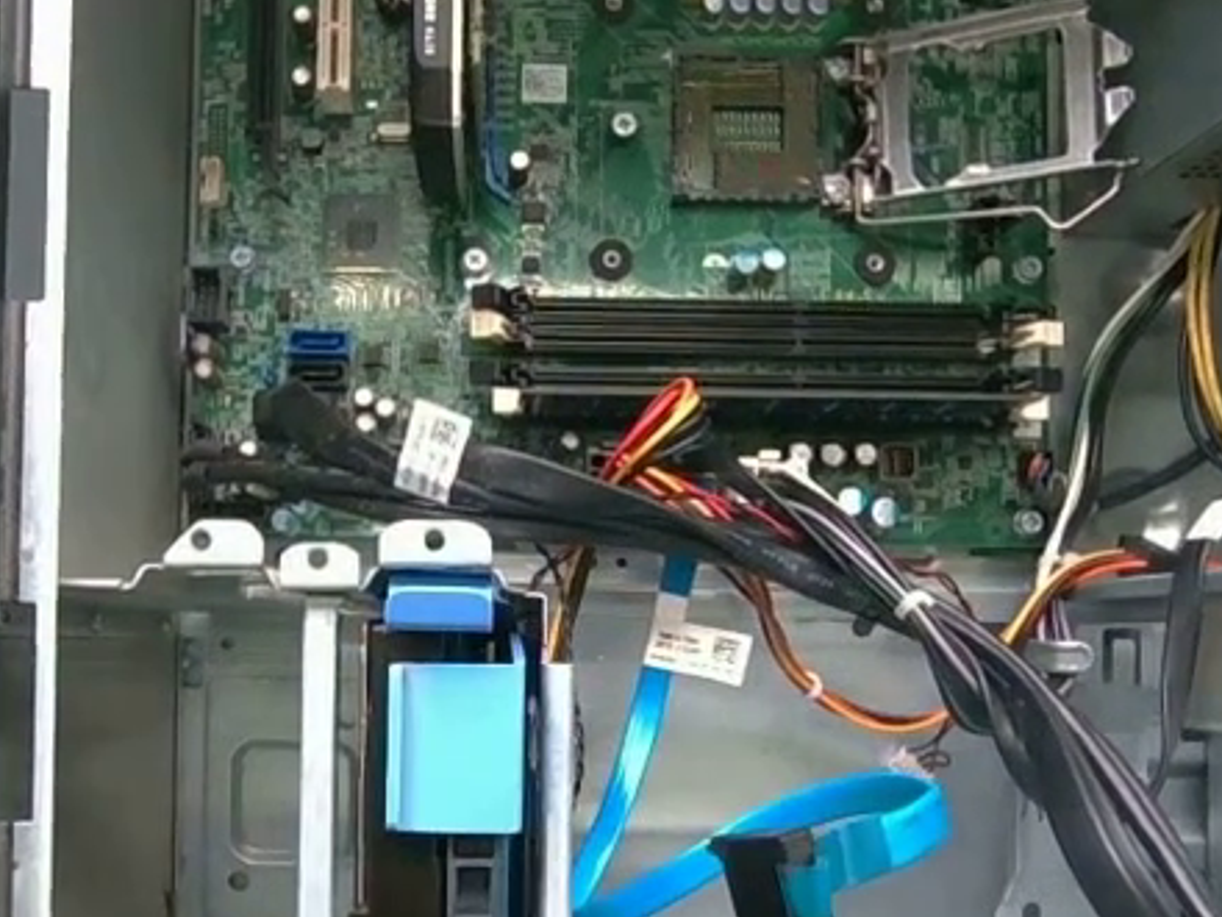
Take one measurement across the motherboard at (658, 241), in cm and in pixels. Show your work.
True span ≈ 24.2 cm
Edge pixels: (195, 241), (1048, 241)
Apparent span = 1048 - 195 = 853 px
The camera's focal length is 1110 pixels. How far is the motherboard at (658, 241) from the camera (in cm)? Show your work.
Depth = focal length * true span / apparent span = 1110 * 24.2 / 853 = 31.5 cm
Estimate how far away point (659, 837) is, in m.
0.326
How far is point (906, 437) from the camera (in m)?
0.309
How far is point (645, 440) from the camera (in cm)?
24.8
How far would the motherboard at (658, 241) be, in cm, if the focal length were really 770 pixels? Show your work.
Depth = focal length * true span / apparent span = 770 * 24.2 / 853 = 21.8 cm
